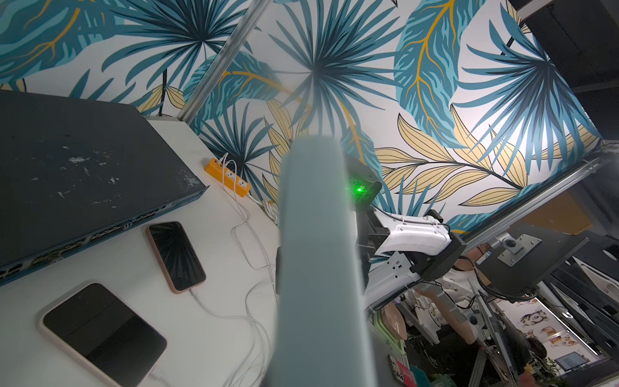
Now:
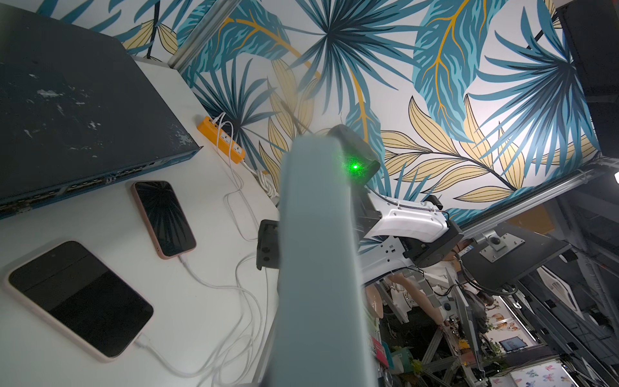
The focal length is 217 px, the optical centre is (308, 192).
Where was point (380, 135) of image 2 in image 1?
[375, 153]
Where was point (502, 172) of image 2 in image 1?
[503, 173]
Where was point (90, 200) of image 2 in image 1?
[111, 245]
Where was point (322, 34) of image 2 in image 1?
[308, 72]
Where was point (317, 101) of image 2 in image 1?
[310, 130]
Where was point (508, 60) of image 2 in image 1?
[485, 68]
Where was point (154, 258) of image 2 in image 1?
[168, 293]
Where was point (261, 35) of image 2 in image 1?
[255, 81]
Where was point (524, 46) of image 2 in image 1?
[498, 53]
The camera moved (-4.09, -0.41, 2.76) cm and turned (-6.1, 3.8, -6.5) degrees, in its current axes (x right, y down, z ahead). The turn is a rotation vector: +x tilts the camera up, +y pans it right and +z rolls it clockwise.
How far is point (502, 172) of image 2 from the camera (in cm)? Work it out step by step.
Same point in image 1: (503, 173)
Lens distortion: small
Corrected for the turn = (503, 173) rotated by (6.1, -3.8, 6.5) degrees = (482, 172)
Parallax in x = 482 - 502 = -20 px
Pixels from centre = 482 - 308 = 174 px
Depth = (focal length * move right - pixels from centre * move ahead) / parallax = (217 * (-4.09) - 174 * 2.76) / (-20) = (-887.53 - 480.24) / (-20) = -1367.77 / (-20) = 68.4 cm
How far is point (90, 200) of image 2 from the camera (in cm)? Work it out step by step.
Same point in image 1: (111, 245)
Lens distortion: small
Corrected for the turn = (111, 245) rotated by (6.1, -3.8, 6.5) degrees = (83, 199)
Parallax in x = 83 - 90 = -7 px, too small to triangulate
Depth by eye ~ 33.7 cm
